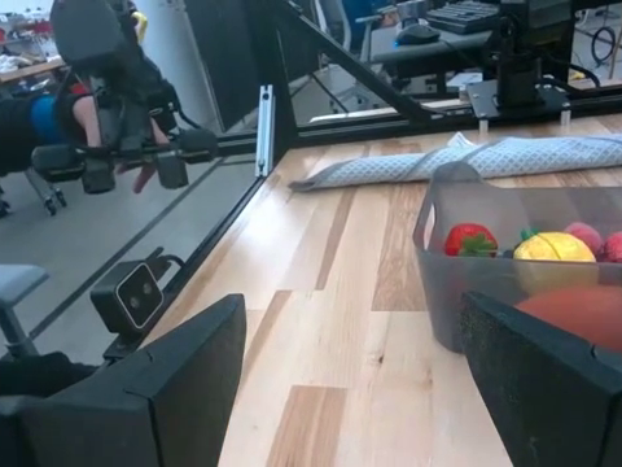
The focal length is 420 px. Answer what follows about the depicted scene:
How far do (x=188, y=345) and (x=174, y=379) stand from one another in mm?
11

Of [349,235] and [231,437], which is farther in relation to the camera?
[349,235]

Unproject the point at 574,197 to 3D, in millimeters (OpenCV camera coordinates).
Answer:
(199, -27, 313)

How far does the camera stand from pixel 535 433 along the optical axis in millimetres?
76

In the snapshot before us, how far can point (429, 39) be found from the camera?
95.9 cm

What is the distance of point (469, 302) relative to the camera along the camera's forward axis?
0.332 feet

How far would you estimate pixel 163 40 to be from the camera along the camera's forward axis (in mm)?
3600

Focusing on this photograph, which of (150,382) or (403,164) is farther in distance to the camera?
(403,164)

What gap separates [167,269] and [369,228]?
20.3 centimetres

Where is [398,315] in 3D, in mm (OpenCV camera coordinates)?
(65, 61, 313)

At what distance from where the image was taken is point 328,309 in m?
0.336

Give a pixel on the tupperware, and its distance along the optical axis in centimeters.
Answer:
(572,195), 31.3 centimeters

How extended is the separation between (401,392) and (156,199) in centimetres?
306.5

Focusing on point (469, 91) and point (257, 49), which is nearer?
point (257, 49)

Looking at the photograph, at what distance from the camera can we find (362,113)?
767mm

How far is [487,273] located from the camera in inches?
8.82

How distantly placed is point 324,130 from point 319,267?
375 millimetres

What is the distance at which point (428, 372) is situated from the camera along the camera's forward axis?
0.866 feet
